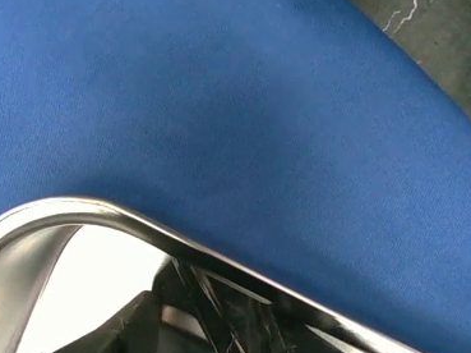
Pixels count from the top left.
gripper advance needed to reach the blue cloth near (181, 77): 3.9 centimeters.
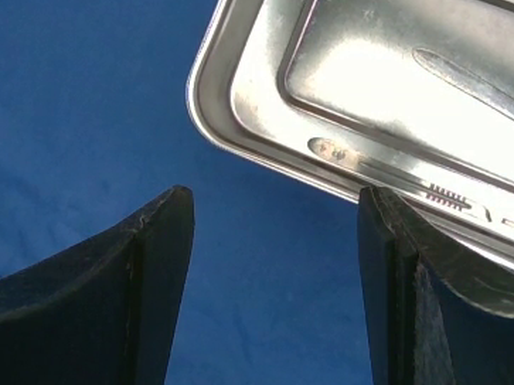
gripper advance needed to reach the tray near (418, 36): 15.2 centimeters.
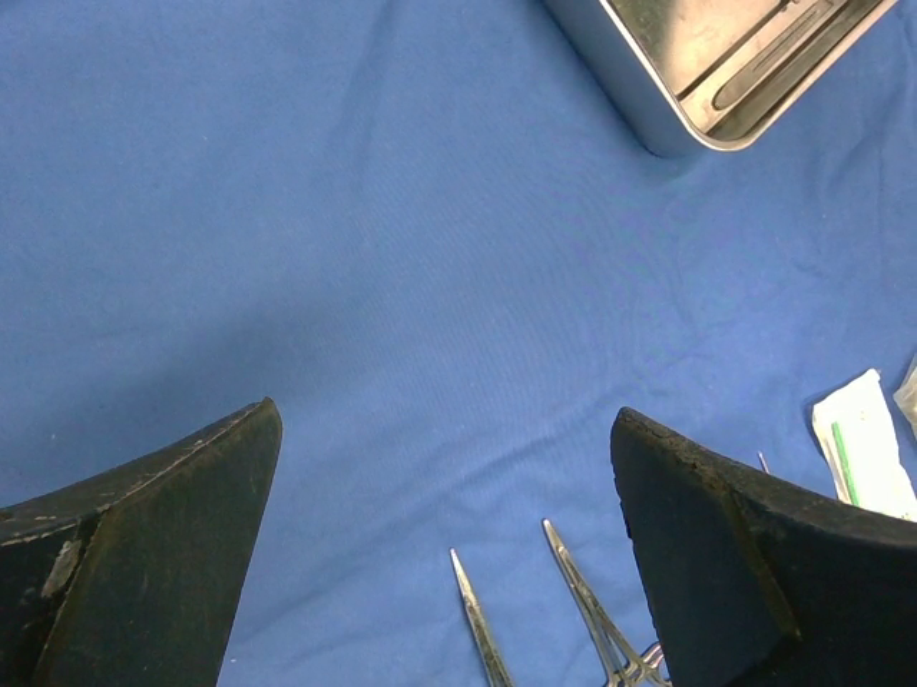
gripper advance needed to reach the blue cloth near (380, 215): 14.5 centimeters.
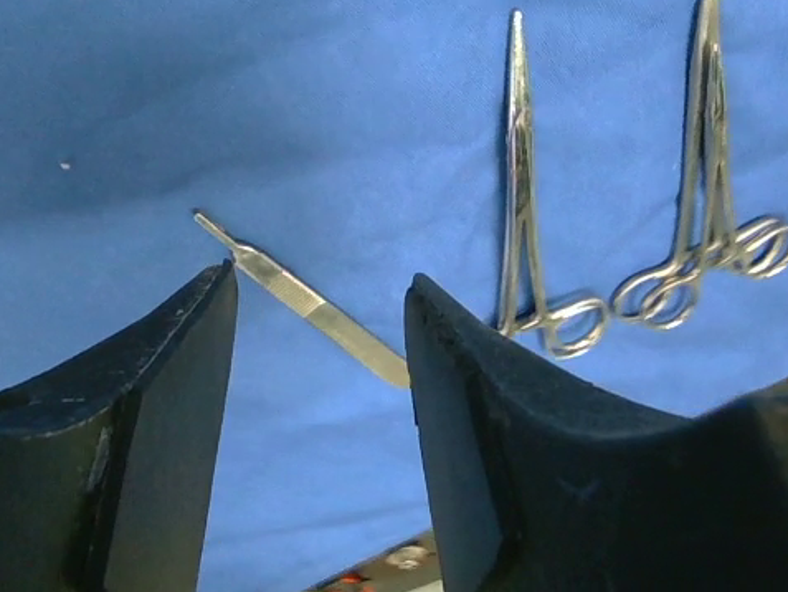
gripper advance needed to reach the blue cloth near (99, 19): 3.7 centimeters.
